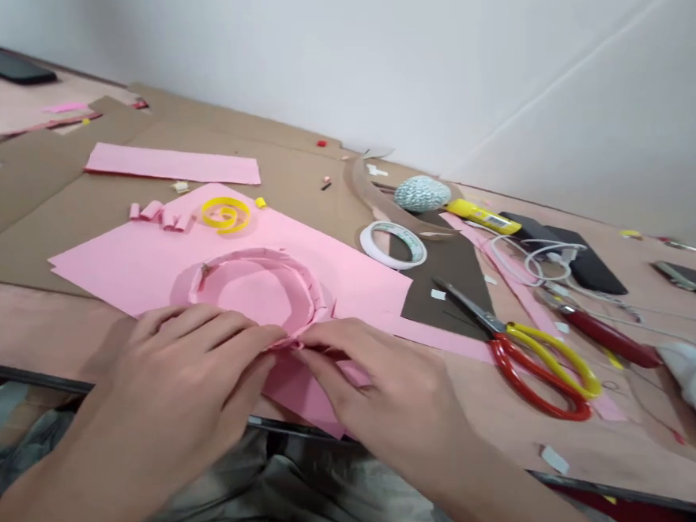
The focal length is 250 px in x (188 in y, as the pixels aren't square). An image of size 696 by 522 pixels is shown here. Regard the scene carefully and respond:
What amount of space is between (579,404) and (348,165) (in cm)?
47.9

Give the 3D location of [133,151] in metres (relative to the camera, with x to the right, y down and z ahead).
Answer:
(-0.272, -0.189, 0.254)

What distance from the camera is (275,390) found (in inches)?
7.46

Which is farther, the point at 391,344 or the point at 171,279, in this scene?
the point at 171,279

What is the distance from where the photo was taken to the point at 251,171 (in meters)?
0.323

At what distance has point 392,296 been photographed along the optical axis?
12.05 inches

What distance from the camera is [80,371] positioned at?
5.23 inches

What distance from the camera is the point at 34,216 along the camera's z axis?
163 mm

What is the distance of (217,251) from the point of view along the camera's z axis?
23.0cm

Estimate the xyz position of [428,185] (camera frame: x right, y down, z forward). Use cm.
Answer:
(11.3, -15.1, 41.9)

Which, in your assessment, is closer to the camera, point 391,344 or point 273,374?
point 391,344

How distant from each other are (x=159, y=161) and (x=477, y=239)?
1.647 feet

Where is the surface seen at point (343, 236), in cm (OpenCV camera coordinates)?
(-0.9, -4.2, 33.2)

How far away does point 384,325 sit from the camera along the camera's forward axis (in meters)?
0.275

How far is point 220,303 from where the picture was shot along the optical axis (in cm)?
20.6

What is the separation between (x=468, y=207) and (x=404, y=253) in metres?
0.213

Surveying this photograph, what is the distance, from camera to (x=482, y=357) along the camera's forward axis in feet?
1.034

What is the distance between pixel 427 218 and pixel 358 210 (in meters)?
0.154

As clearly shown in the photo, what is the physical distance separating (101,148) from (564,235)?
79.6 cm

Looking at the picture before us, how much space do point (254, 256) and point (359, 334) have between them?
0.133 metres
